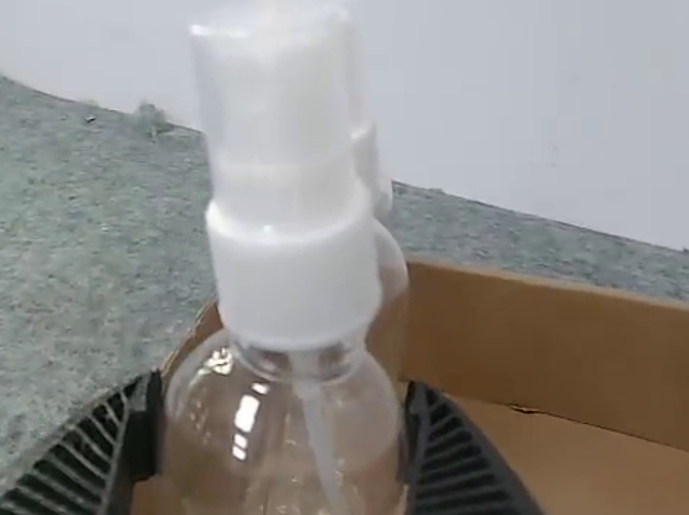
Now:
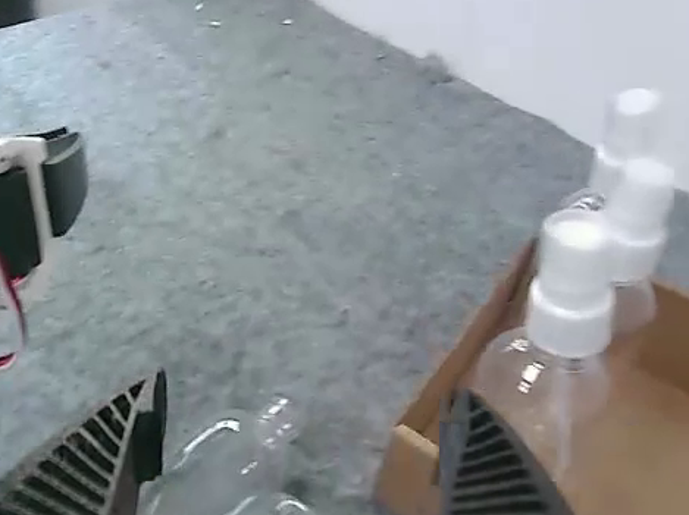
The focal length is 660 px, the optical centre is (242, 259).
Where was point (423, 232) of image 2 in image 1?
[140, 287]
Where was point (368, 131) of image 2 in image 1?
[71, 190]
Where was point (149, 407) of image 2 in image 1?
on the gripper
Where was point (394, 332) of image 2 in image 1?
hidden
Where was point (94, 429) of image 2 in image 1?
on the gripper
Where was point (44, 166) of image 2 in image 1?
out of view
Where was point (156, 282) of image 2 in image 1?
out of view
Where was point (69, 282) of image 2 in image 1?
out of view
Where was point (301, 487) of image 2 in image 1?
out of view
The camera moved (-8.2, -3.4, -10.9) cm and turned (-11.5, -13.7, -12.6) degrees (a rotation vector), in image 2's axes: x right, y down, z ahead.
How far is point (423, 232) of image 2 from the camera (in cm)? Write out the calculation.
In image 1: (140, 287)
Lens distortion: small
Corrected for the turn = (140, 287) rotated by (11.5, 13.7, 12.6) degrees = (309, 149)
Disparity in x = 309 - 423 = -114 px
Pixels from centre = 309 - 242 = 67 px
Depth = (focal length * move right - pixels from centre * move ahead) / disparity = (660 * (-8.2) - 67 * (-10.9)) / (-114) = (-5412 - (-730.3)) / (-114) = -4681.7 / (-114) = 41.1 cm
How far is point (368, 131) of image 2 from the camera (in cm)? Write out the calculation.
In image 1: (71, 190)
Lens distortion: small
Corrected for the turn = (71, 190) rotated by (11.5, 13.7, 12.6) degrees = (262, 36)
Disparity in x = 262 - 368 = -106 px
Pixels from centre = 262 - 242 = 20 px
Depth = (focal length * move right - pixels from centre * move ahead) / disparity = (660 * (-8.2) - 20 * (-10.9)) / (-106) = (-5412 - (-218)) / (-106) = -5194 / (-106) = 49.0 cm
